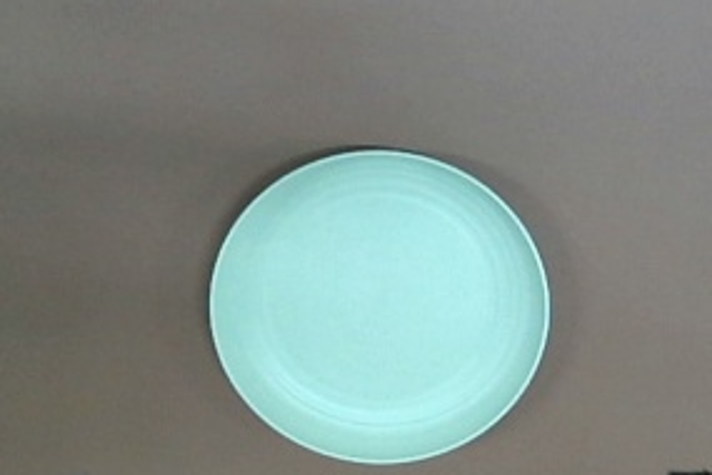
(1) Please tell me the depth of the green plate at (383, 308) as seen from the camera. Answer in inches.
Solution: approximately 25.8 in
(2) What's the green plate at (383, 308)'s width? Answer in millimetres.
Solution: approximately 226 mm
